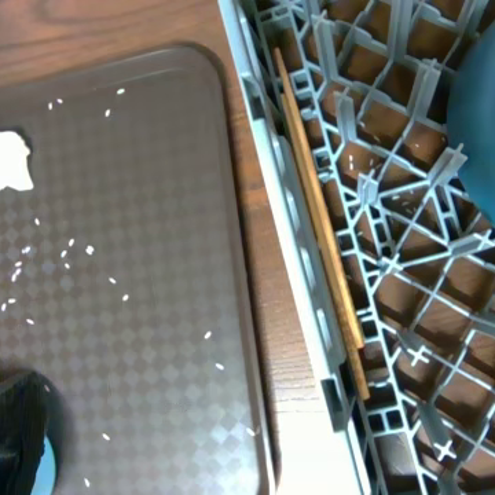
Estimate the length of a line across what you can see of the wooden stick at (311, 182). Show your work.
Physical size: about 27.7 cm
Opposite edges: (275, 48), (368, 395)
Size in the image = sqrt((368 - 275)^2 + (395 - 48)^2) = 359 px
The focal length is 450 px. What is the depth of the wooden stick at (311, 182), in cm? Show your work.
Depth = focal length * physical size / size in the image = 450 * 27.7 / 359 = 34.7 cm
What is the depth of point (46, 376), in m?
0.391
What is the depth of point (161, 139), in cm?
38.9
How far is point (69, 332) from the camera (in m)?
0.390
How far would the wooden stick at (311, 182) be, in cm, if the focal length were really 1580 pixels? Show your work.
Depth = focal length * physical size / size in the image = 1580 * 27.7 / 359 = 121.9 cm
